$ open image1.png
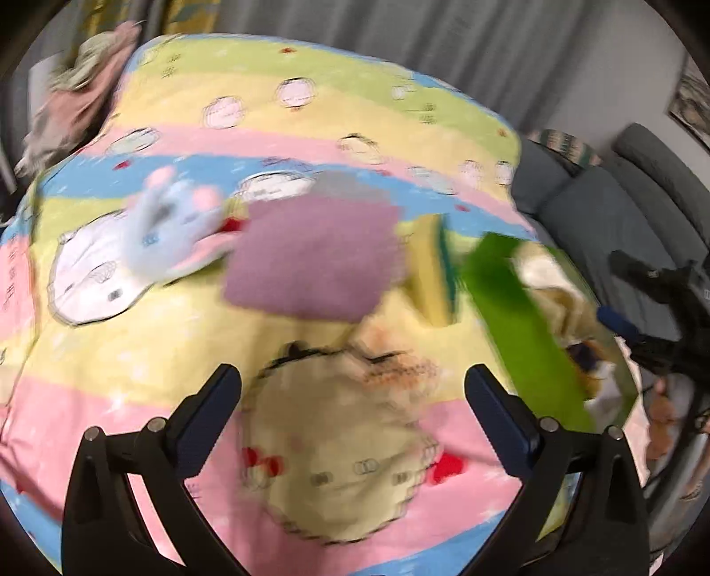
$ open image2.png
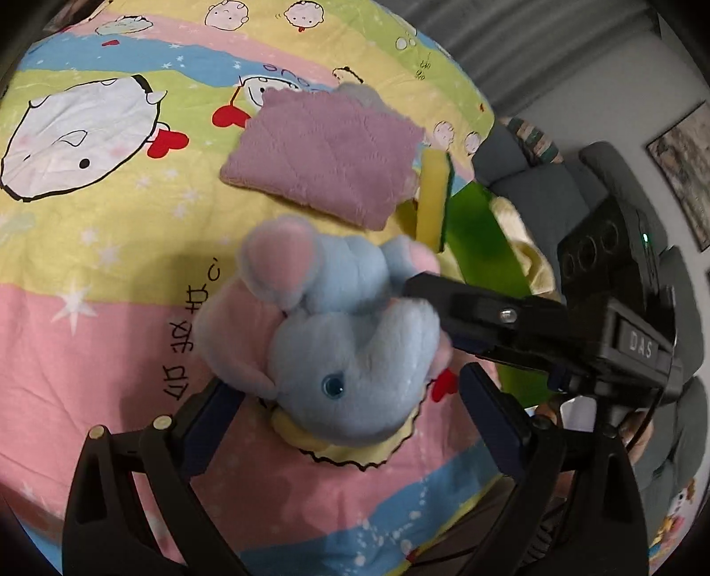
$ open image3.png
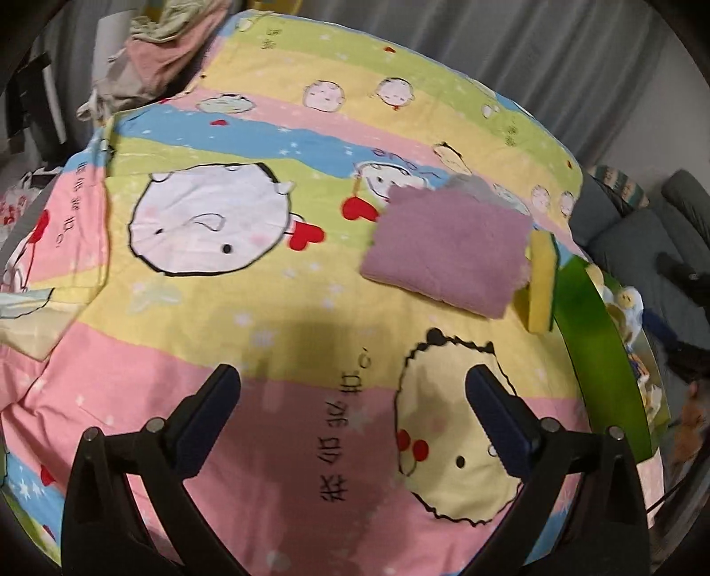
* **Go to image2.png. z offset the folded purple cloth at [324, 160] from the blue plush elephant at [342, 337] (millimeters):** 76
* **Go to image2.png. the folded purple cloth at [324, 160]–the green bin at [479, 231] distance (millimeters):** 204
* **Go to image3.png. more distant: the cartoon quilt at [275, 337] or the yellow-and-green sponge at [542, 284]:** yellow-and-green sponge
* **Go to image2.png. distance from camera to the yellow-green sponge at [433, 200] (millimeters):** 222
